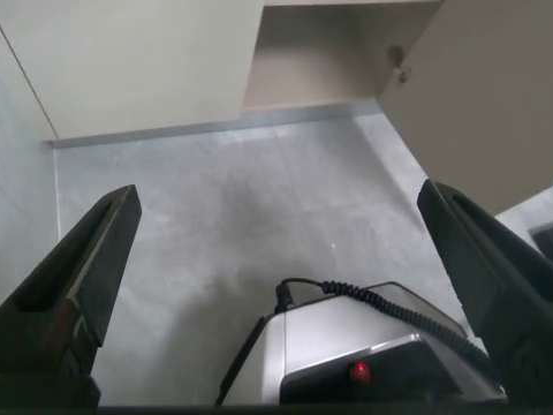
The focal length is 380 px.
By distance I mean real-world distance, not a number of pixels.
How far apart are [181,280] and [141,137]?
14.29 inches

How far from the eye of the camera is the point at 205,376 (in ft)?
2.38

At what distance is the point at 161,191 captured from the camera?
0.86 m

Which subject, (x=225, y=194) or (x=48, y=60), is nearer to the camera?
(x=48, y=60)

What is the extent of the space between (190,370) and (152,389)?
0.253ft

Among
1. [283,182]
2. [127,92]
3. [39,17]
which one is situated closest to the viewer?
[39,17]

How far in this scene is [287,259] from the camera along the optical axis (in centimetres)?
87.1

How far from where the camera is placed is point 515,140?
0.70m

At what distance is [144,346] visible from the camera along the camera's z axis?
2.375ft

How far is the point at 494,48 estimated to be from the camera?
69.4cm

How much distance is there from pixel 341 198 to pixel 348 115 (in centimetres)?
27.3

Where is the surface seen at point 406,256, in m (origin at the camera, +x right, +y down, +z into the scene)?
(0.319, 0.122, 0.951)

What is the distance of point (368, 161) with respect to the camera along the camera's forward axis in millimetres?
1046

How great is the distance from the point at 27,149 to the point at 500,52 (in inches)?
33.63

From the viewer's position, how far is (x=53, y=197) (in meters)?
0.76

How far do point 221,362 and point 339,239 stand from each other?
395mm

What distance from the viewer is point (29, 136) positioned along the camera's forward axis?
0.66m

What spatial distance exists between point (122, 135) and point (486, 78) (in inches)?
30.26

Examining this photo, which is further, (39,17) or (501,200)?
(501,200)

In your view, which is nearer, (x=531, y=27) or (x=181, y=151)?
(x=531, y=27)

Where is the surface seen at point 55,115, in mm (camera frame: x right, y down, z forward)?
(-413, -171, 678)

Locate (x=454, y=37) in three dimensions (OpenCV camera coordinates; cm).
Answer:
(34.7, -33.3, 75.8)

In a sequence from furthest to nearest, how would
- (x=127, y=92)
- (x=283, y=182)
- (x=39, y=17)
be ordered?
(x=283, y=182) > (x=127, y=92) > (x=39, y=17)
